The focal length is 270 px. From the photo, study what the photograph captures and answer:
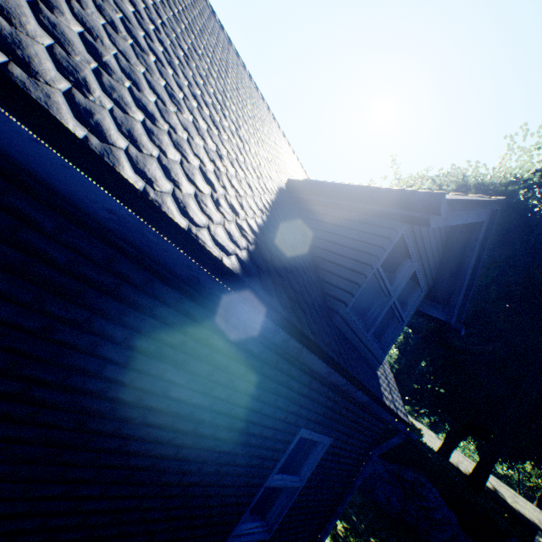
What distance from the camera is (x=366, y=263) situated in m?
3.62

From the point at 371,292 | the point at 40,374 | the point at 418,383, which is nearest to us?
the point at 40,374

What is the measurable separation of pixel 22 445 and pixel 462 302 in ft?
19.1

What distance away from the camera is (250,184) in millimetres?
2824

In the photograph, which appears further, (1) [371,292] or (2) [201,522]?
(1) [371,292]

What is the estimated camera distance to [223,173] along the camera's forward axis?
227 cm

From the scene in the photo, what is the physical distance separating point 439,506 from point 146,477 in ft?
51.7

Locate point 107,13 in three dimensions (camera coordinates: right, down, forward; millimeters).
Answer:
(-1014, -1599, 1686)

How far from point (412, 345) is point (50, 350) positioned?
35.8 m

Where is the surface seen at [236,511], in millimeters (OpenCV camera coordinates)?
(-392, 2743, 3096)

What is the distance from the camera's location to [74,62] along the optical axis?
122cm

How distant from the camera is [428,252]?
4578 mm

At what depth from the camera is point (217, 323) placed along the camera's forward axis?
208cm

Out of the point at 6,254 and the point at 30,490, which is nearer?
the point at 6,254

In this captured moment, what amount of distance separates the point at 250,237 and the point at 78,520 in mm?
2348

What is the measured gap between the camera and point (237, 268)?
176cm

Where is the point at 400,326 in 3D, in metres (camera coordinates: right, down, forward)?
(2.34, 1.00, 4.89)

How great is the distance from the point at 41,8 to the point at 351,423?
527 cm

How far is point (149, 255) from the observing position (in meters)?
1.23

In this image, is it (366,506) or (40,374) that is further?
(366,506)

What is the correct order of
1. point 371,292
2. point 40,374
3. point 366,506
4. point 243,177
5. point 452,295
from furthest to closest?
1. point 366,506
2. point 371,292
3. point 452,295
4. point 243,177
5. point 40,374

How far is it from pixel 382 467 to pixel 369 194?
15.5m

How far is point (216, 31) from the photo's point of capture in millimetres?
5121
